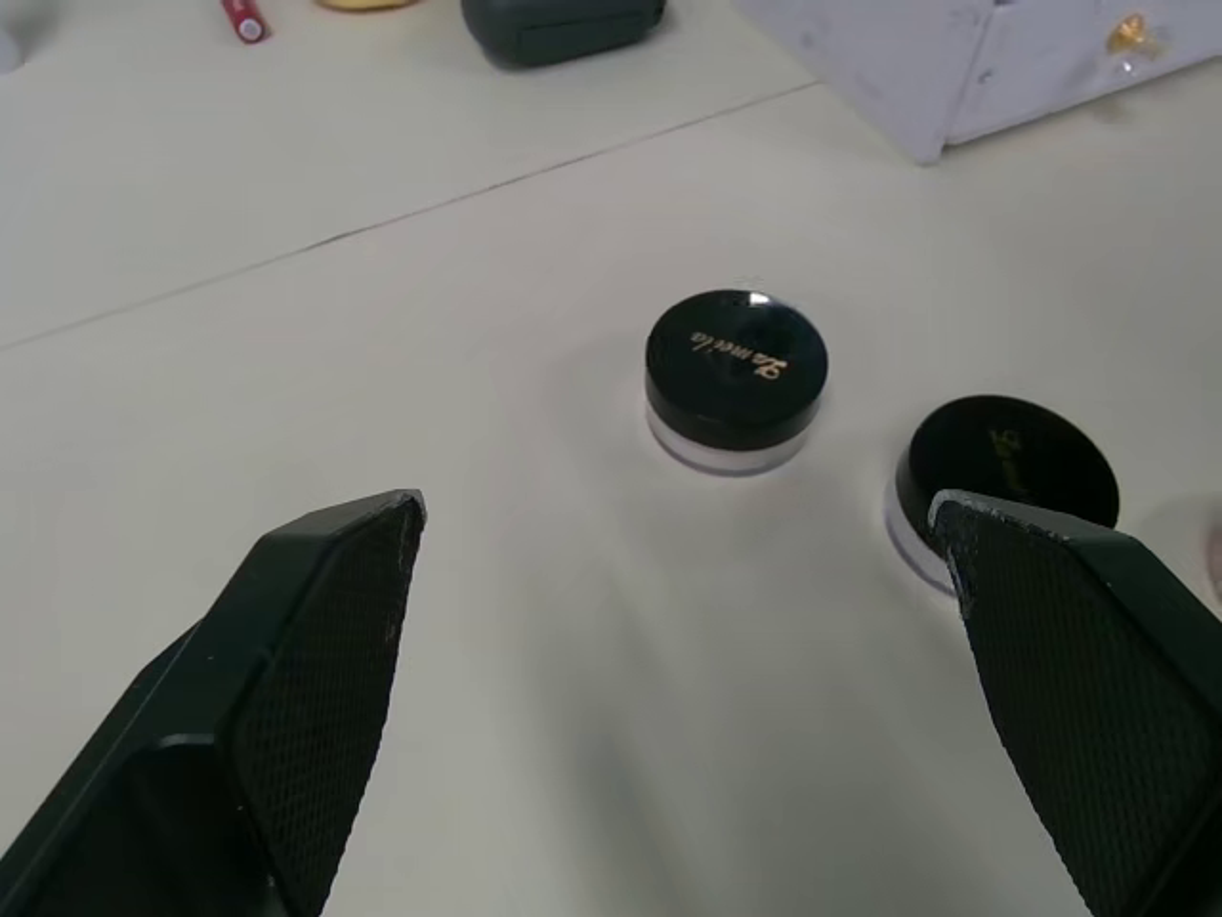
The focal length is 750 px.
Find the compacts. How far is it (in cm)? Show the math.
Location: (736, 375)
Endpoints: (646, 370), (827, 370)
Apparent size = 827 - 646 = 181 px
Actual size ≈ 5.2 cm
Depth = focal length × actual size / apparent size = 750 × 5.2 / 181 = 21.5 cm
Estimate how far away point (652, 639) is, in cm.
19.6
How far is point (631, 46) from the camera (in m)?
0.38
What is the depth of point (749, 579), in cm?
20.5
